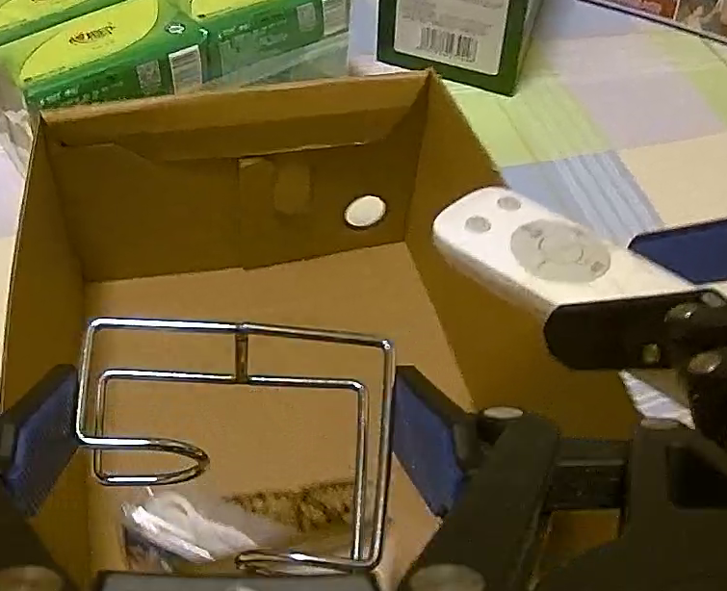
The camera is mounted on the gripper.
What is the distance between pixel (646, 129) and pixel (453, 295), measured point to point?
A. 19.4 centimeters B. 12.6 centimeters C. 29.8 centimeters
C. 29.8 centimeters
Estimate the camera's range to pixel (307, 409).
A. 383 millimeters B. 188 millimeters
A. 383 millimeters
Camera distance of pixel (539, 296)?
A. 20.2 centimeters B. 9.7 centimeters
A. 20.2 centimeters
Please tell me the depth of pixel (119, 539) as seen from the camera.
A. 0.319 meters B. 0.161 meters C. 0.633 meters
A. 0.319 meters
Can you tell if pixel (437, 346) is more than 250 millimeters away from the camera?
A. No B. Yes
B. Yes
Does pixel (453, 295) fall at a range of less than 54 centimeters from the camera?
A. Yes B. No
A. Yes
